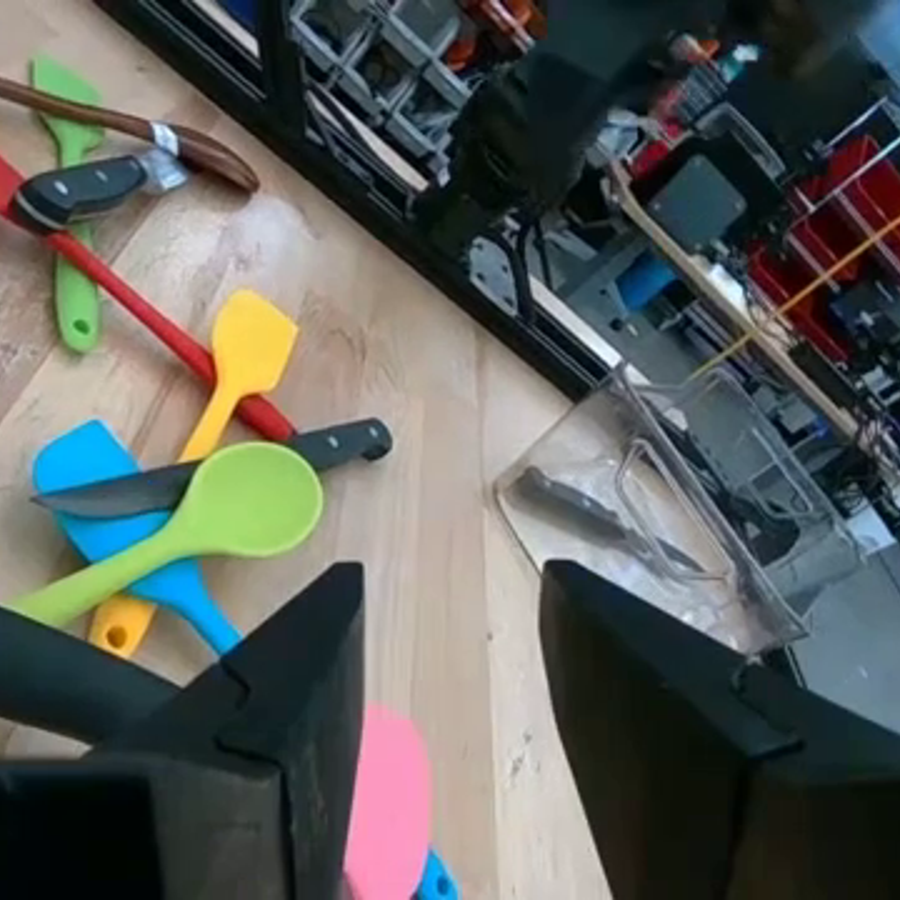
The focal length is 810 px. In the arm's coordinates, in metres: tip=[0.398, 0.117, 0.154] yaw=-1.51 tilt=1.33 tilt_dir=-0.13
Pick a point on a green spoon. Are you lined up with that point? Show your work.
Green spoon: pixel (233, 501)
Going straight down, the gripper lands: below the image
Gap right in the image ≈ 0.019 m
Gap up in the image ≈ 0.139 m
Image right, in the arm's axes = (cos(yaw), sin(yaw)) = (cos(-1.51), sin(-1.51)) = (0.061, -0.998)
Image up, in the arm's axes = (-sin(yaw), cos(yaw)) = (0.998, 0.061)
Move = gap right × image right + gap up × image up = 0.019 × (0.061, -0.998) + 0.139 × (0.998, 0.061) = (0.140, -0.010) m
New position = tip + move = (0.398, 0.117) + (0.140, -0.010) = (0.538, 0.107) m
Length of the move = √(0.140² + (-0.010)²) = 0.140 m
Lined up (within 0.02 m)? 0.140 ≥ 0.02, so no
